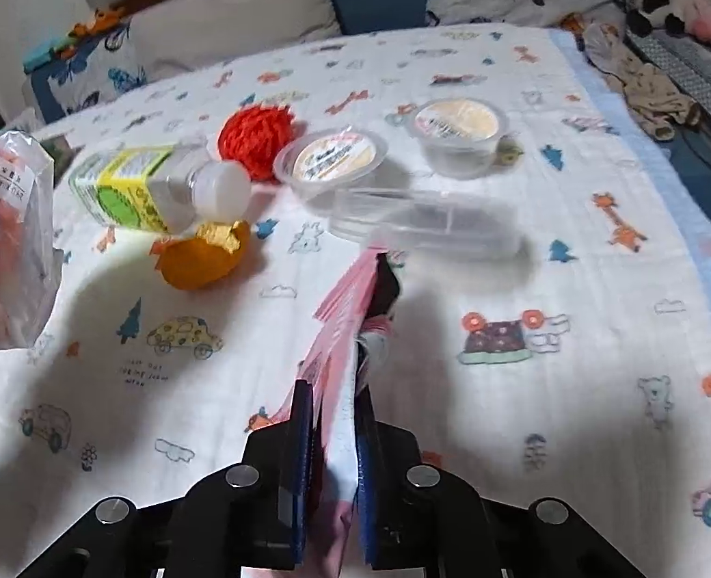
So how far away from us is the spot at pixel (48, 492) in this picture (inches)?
Approx. 6.6 in.
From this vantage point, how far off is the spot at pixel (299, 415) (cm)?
Approx. 10.0 cm.
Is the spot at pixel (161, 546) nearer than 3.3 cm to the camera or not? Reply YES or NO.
NO.
